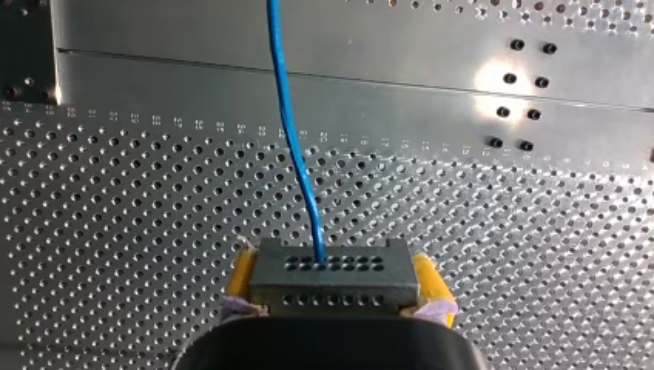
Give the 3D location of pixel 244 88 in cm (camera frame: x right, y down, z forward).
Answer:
(-7.9, -10.2, 43.4)

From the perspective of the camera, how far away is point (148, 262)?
0.488 meters

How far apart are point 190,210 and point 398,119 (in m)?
0.226

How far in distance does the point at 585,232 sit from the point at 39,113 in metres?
0.551

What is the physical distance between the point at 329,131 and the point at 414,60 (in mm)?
102

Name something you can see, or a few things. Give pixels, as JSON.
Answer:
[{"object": "grey connector", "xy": [332, 272]}]

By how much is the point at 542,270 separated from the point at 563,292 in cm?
3.8

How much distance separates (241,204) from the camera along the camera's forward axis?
0.469 metres

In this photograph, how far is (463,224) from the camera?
1.571 ft

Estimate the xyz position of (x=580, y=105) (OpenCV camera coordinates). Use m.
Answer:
(0.238, -0.087, 0.441)

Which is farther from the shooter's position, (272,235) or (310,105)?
(272,235)

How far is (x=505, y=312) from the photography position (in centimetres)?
51.0

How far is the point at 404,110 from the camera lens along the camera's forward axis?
44.1 centimetres

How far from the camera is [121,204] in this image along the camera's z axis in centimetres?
46.8

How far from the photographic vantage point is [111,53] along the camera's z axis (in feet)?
1.390

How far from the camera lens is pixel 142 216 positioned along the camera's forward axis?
18.59 inches

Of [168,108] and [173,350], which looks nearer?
[168,108]

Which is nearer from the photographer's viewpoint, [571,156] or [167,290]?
[571,156]
